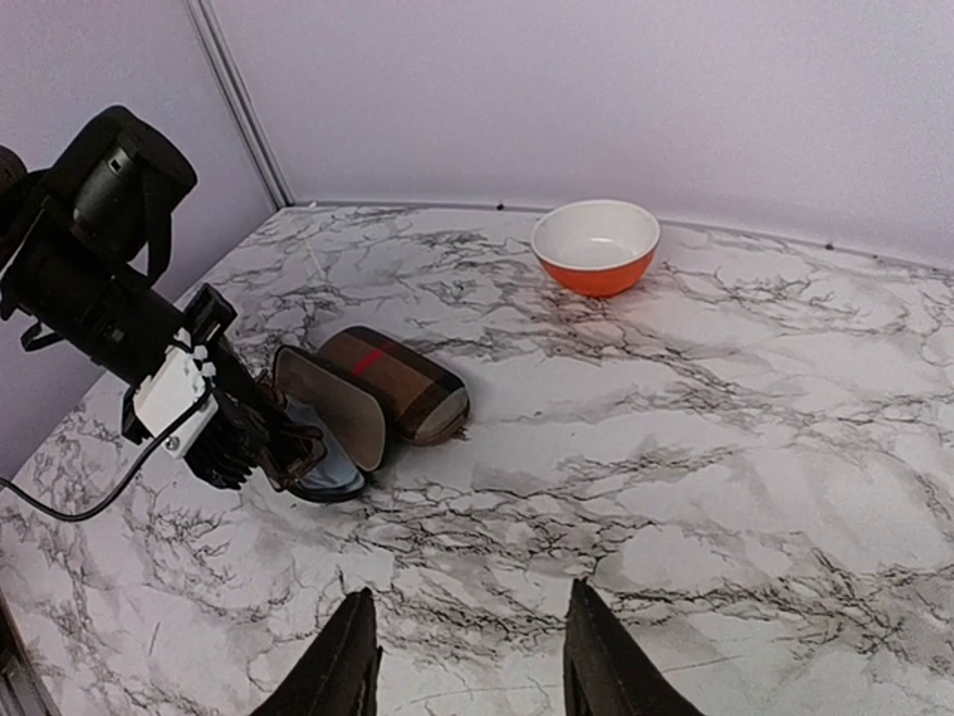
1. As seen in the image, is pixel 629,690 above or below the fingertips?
Below
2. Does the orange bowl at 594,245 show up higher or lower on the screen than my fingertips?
Higher
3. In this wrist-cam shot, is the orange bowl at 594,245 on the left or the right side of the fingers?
Right
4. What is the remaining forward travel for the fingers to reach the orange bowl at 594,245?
41.5 centimeters
